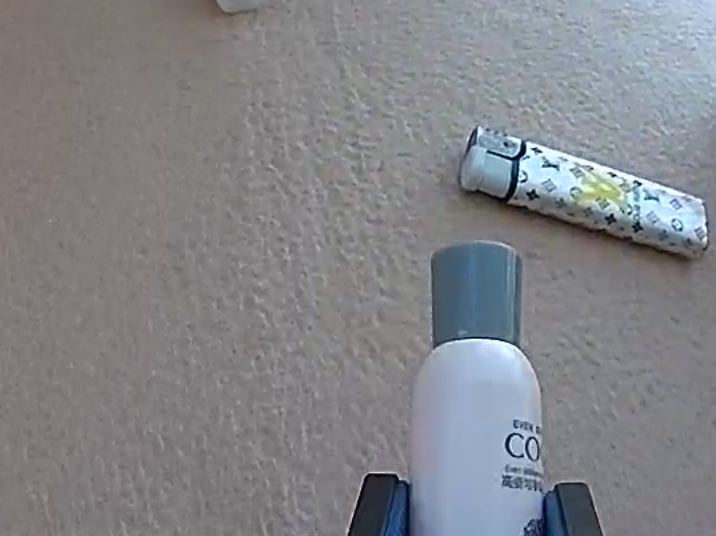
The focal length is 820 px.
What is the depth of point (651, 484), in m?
0.217
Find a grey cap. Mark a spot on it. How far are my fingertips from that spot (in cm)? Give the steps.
Where the fingertips would meet: pixel (473, 500), depth: about 13.1 cm
Grey cap: pixel (478, 296), depth: about 13.5 cm
Forward = object depth - fingertip depth = 13.5 - 13.1 = 0.4 cm
Right of the fingertips: about 0.1 cm
Down from the fingertips: about -3.3 cm
Total distance = sqrt(forward^2 + right^2 + down^2) = sqrt(0.4^2 + 0.1^2 + (-3.3)^2) = 3.3 cm
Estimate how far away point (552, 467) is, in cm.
21.0
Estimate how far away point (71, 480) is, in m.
0.167
